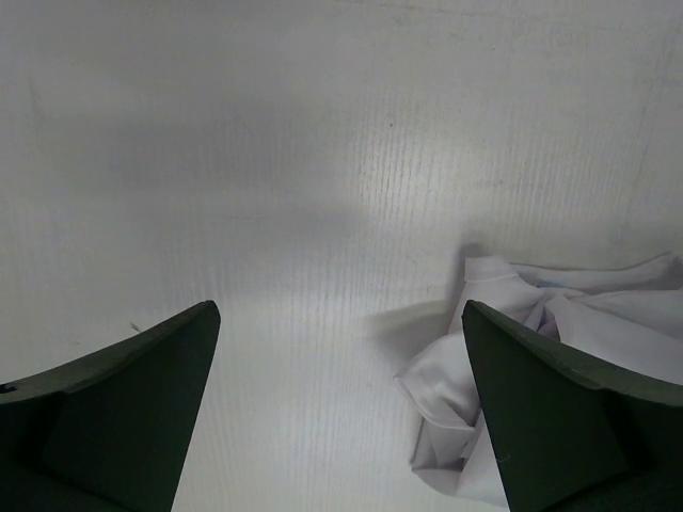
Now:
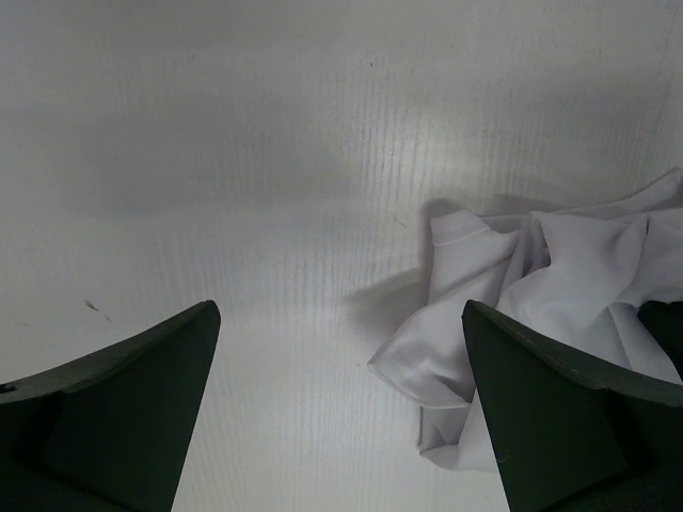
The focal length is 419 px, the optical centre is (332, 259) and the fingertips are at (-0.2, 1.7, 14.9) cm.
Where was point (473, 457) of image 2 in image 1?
[478, 487]
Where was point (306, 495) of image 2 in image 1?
[317, 506]
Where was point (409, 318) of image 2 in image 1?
[432, 343]
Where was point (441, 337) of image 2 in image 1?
[455, 366]
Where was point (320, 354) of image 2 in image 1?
[339, 373]
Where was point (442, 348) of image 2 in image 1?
[454, 375]
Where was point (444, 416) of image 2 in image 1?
[445, 437]
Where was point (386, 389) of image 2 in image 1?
[396, 409]
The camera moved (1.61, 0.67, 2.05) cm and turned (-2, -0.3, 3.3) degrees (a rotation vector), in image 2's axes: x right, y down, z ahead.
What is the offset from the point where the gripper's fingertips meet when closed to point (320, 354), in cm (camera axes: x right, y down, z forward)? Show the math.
In image 1: (339, 373)
Lens distortion: small
Without the rotation = (339, 373) rotated by (2, 0.3, -3.3) degrees = (347, 357)
Shift in x = 347 - 320 = 27 px
Pixels from centre = 347 - 332 = 15 px
Depth = (focal length · move right - pixels from centre · move ahead) / shift = (419 · 1.61 - 15 · 2.05) / 27 = (674.59 - 30.75) / 27 = 643.84 / 27 = 23.8 cm
Right of the camera = (x - centre x) · depth / focal length = (320 - 332) · 23.8 / 419 = -0.7 cm
Down from the camera = (y - centre y) · depth / focal length = (354 - 259) · 23.8 / 419 = 5.4 cm
From the fingertips = (right, down, depth) - fingertips = (-0.7, 5.4, 23.8) - (-0.2, 1.7, 14.9) = (-0.5, 3.7, 8.9) cm
Between the fingers? no
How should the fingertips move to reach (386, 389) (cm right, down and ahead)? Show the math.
In image 1: (396, 409)
Lens distortion: small
Without the rotation = (396, 409) rotated by (2, 0.3, -3.3) degrees = (406, 389)
Shift in x = 406 - 386 = 20 px
Pixels from centre = 406 - 332 = 74 px
Depth = (focal length · move right - pixels from centre · move ahead) / shift = (419 · 1.61 - 74 · 2.05) / 20 = (674.59 - 151.7) / 20 = 522.89 / 20 = 26.1 cm
Right of the camera ≈ 3.5 cm
Down from the camera ≈ 8.2 cm
From the fingertips = (right, down, depth) - fingertips = (3.5, 8.2, 26.1) - (-0.2, 1.7, 14.9) = (3.7, 6.5, 11.2) cm
Between the fingers? no
